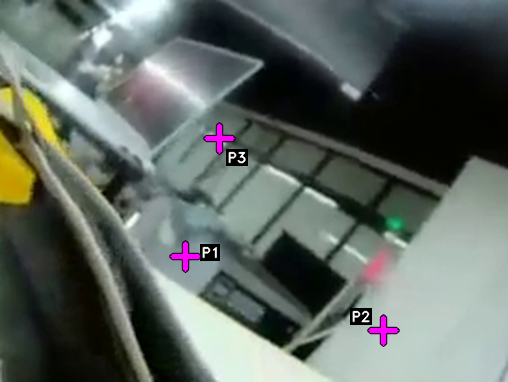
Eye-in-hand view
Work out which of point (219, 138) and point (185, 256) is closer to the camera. Point (185, 256) sits closer.
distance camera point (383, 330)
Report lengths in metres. Approximately 2.50 meters.
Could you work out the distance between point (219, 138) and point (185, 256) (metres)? It comes to 3.76 meters.
